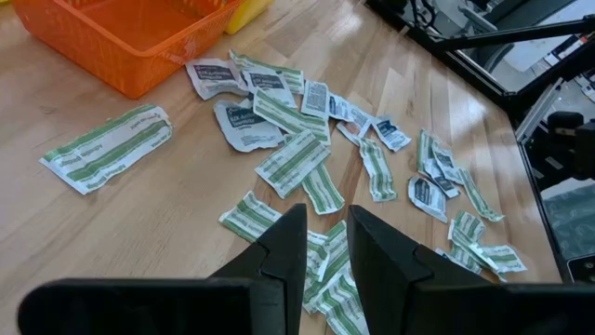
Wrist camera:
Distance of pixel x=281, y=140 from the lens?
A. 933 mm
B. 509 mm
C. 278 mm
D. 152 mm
C.
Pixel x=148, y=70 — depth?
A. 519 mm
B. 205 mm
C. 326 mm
B.
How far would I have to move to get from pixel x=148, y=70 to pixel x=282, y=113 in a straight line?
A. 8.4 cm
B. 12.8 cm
B.
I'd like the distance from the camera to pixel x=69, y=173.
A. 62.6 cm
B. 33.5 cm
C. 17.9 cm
C.
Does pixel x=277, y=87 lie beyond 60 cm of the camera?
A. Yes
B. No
B.
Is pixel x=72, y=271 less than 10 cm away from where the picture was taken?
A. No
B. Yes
A.
